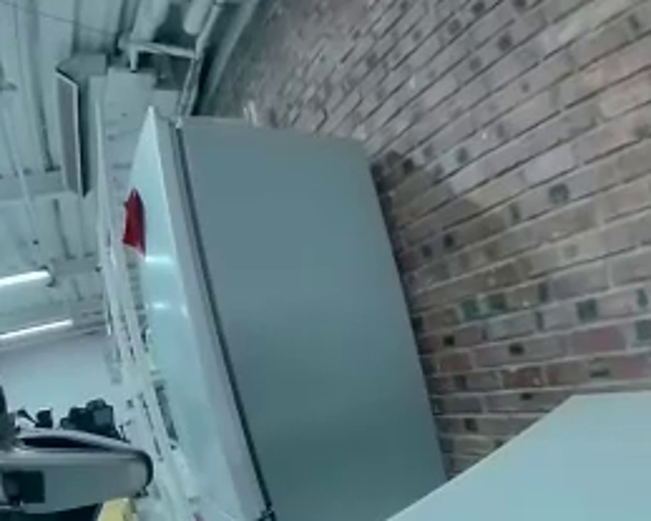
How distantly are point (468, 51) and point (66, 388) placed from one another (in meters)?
4.476

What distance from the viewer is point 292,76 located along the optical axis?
1483 millimetres

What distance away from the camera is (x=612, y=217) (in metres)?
0.614

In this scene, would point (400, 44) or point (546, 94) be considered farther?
point (400, 44)

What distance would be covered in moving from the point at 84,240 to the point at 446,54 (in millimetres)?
3829

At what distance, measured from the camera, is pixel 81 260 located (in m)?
3.729

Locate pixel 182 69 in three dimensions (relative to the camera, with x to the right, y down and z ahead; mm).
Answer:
(-752, -1040, 1973)

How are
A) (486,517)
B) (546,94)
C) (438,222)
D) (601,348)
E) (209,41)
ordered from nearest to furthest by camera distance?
(486,517) → (601,348) → (546,94) → (438,222) → (209,41)

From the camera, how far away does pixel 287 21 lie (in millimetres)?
1488

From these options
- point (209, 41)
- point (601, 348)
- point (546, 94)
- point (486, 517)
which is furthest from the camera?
point (209, 41)

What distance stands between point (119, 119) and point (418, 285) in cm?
207.8

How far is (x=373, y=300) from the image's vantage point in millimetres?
922

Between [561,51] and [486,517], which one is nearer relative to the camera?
[486,517]

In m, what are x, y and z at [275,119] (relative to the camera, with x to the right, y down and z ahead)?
(-0.210, -0.595, 1.624)

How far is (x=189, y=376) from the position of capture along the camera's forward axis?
0.738m

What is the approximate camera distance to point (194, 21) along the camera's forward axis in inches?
64.65

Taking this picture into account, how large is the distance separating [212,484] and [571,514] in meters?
0.741

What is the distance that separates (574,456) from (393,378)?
1.677 ft

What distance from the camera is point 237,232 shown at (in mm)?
785

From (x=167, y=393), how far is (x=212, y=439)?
387 millimetres

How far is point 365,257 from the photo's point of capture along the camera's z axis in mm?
949

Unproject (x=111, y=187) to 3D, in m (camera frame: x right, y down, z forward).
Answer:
(-0.692, -0.261, 1.193)

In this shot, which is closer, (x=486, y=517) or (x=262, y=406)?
(x=486, y=517)
